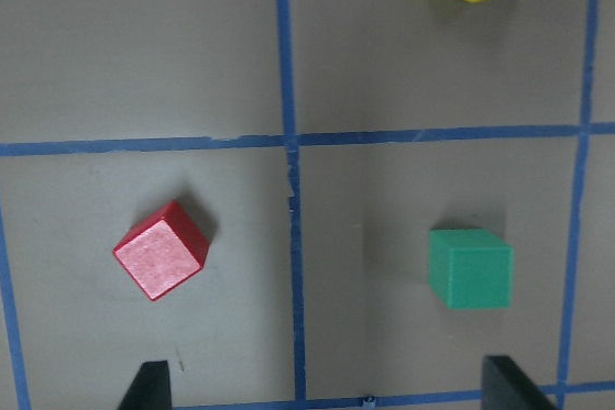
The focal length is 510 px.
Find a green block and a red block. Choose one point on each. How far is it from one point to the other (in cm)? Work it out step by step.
Green block: pixel (471, 262), depth ≈ 38.4 cm
Red block: pixel (163, 251), depth ≈ 36.8 cm
Difference across the image ≈ 22.8 cm
Depth difference = 38.4 − 36.8 = 1.6 cm
Straight-line distance = √(difference across the image² + depth difference²) = √(22.8² + 1.6²) = 22.9 cm
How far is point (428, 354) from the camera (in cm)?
45.5
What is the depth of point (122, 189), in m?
0.411
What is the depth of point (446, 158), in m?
0.419
